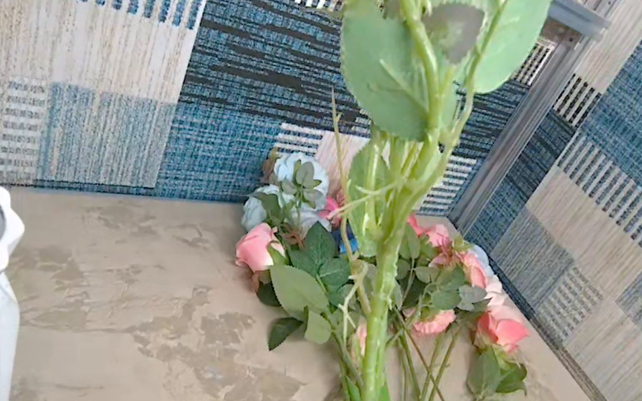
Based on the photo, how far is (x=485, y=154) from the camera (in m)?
0.97

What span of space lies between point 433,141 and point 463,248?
2.036 feet

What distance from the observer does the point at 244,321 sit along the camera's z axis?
59.4 cm

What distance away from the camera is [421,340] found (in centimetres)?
69.4

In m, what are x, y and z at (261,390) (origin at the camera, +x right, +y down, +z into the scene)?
(-0.056, 0.172, 0.534)

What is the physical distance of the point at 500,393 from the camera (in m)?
0.65

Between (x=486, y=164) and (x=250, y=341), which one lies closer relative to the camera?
(x=250, y=341)

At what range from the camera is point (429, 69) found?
0.15m

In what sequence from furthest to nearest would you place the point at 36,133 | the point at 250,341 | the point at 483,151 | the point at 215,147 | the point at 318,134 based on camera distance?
the point at 483,151, the point at 318,134, the point at 215,147, the point at 36,133, the point at 250,341

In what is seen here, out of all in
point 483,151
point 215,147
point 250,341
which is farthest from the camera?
point 483,151

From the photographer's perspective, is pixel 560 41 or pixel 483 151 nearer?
pixel 560 41

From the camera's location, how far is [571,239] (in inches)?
33.89

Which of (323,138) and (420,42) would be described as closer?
(420,42)

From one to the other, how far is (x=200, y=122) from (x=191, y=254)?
156mm

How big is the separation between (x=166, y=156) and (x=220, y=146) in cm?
6.7

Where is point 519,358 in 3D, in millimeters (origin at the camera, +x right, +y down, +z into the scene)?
(283, 210, 759)

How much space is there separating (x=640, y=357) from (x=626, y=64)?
0.40 meters

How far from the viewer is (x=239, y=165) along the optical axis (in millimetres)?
759

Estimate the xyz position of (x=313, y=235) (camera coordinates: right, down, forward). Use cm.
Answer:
(-0.6, 4.0, 65.2)

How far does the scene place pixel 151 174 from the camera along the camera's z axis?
0.71m

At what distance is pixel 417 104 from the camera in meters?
0.16

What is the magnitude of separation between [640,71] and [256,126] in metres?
0.55

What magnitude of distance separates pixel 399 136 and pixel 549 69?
0.83 metres
